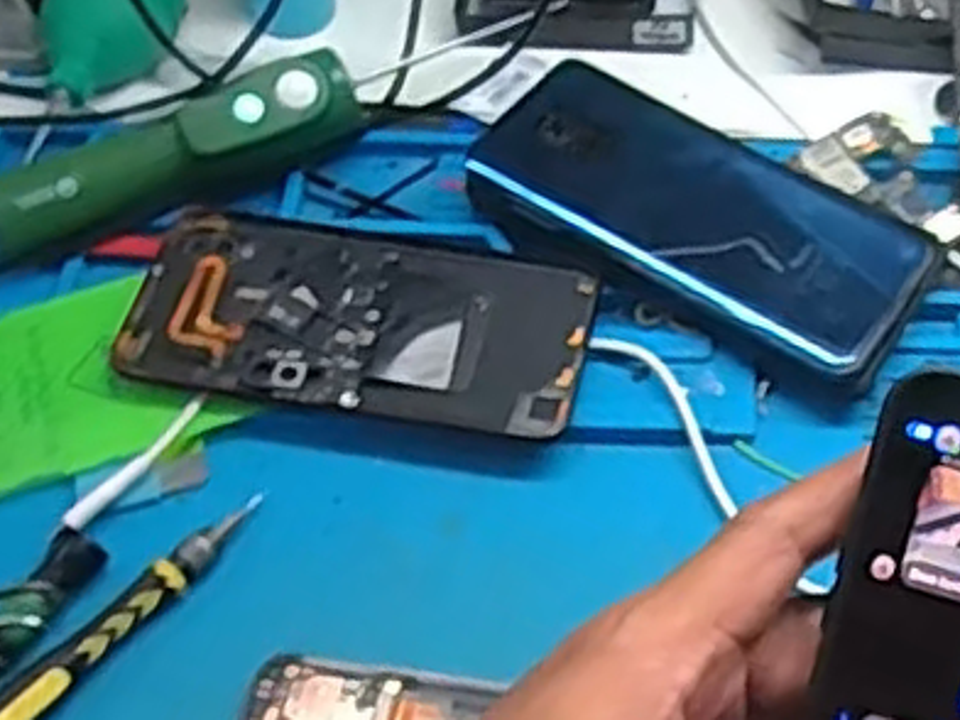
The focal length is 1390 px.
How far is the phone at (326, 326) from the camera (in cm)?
48.8
